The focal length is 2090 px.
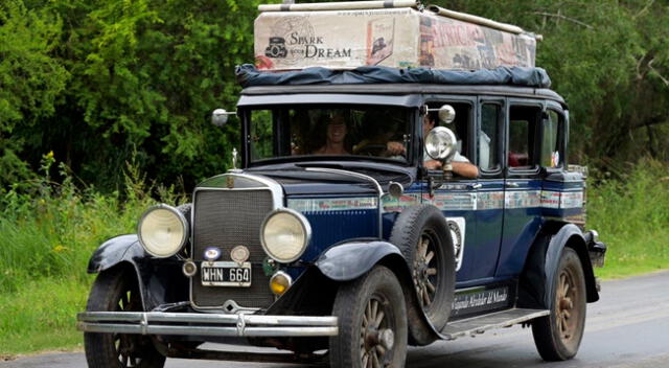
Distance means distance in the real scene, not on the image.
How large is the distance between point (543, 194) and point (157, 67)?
2150 cm

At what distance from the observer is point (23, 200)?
25.5 meters

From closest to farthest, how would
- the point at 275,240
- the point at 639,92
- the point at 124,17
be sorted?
1. the point at 275,240
2. the point at 124,17
3. the point at 639,92

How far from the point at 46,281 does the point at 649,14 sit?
2416 cm

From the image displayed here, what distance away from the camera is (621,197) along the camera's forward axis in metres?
39.0

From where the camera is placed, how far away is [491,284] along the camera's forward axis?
15.8m

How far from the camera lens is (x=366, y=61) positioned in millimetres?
14426

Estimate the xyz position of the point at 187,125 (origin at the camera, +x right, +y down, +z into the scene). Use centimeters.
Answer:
(-266, -105, 3790)

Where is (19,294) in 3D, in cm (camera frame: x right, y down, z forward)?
(-312, 109, 2073)

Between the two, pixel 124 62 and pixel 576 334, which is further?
pixel 124 62

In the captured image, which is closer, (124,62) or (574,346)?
(574,346)

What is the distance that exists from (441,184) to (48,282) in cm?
787

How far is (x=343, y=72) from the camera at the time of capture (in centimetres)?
1450

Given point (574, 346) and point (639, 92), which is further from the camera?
point (639, 92)

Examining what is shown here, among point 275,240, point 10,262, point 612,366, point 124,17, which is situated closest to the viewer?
point 275,240

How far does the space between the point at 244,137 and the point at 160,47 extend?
21.9 meters

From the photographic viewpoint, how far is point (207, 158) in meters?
38.6

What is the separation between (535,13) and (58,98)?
29.4ft

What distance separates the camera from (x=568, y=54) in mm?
38120

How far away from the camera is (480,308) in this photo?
15.5 m

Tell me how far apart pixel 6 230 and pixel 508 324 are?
30.2 feet

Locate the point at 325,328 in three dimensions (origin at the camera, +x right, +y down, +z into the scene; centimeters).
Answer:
(-5, 81, 1177)

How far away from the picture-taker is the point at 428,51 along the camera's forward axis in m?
14.4
